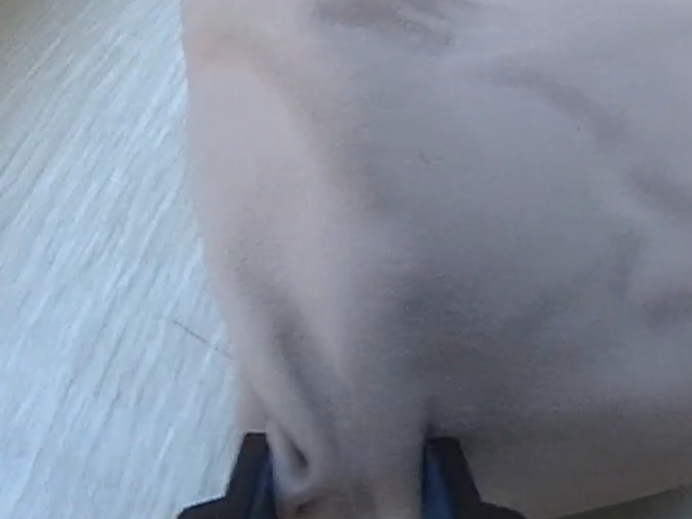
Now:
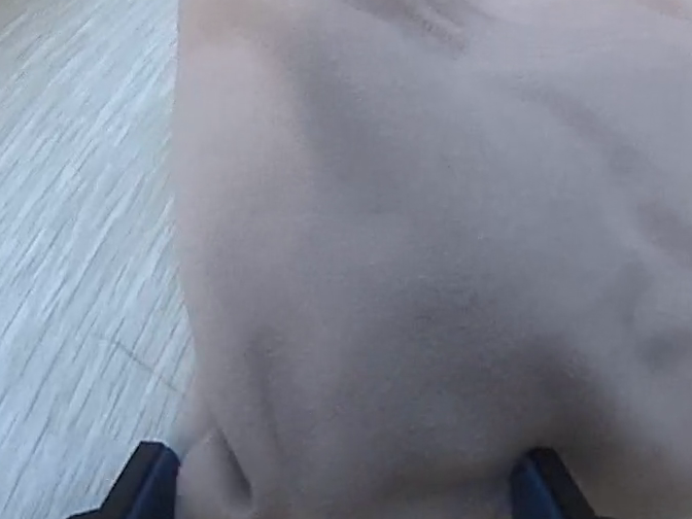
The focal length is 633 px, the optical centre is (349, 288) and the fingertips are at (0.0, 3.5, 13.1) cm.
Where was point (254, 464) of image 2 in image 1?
[307, 444]
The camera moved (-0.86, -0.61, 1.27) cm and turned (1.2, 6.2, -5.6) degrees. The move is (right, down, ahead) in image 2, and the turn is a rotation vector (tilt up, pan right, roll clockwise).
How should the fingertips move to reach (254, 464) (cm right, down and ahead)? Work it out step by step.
Same point in image 1: (307, 444)
Lens distortion: too large to triangulate
Depth by eye ≈ 11.2 cm
Right of the camera = (x - centre x) × depth / focal length = (254 - 349) × 11.2 / 633 = -1.7 cm
Down from the camera = (y - centre y) × depth / focal length = (464 - 288) × 11.2 / 633 = 3.1 cm
Offset = (right, down, depth) - fingertips = (-1.7, 3.1, 11.2) - (0.0, 3.5, 13.1) = (-1.7, -0.4, -1.9) cm
Between the fingers? yes
